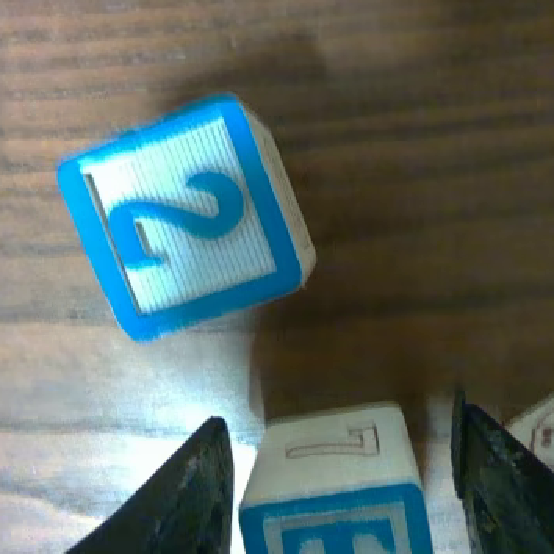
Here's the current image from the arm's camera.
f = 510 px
Input: In the camera view, which horizontal direction from the block at column 177, row 194 is the gripper in?
Output: right
Input: Down or up — which way should the gripper shift in the frame to approach the block at column 177, row 194?
Output: up
